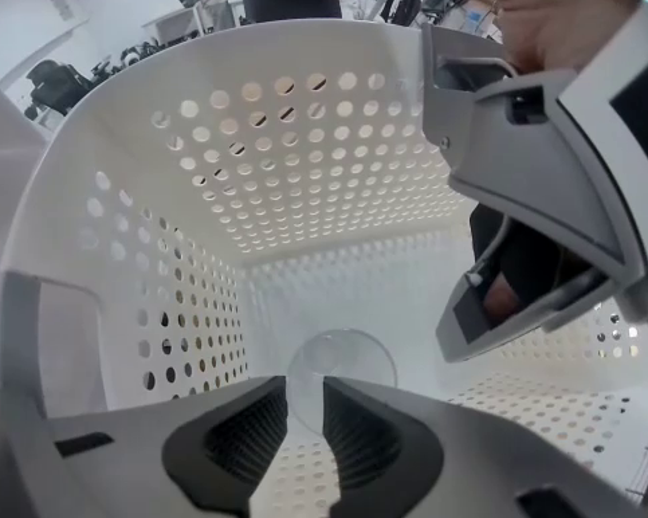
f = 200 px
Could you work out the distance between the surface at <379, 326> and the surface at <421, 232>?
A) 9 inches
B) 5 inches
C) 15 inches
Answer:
B
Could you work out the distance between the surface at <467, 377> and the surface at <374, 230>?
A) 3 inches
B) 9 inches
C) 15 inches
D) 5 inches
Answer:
B
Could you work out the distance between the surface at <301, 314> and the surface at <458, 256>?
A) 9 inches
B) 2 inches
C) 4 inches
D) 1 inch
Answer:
A
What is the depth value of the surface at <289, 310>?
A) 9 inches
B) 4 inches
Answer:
A
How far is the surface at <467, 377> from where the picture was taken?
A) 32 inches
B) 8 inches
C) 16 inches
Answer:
B
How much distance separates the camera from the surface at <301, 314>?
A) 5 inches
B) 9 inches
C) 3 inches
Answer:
B
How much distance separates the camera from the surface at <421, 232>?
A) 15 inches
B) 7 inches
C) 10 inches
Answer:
C
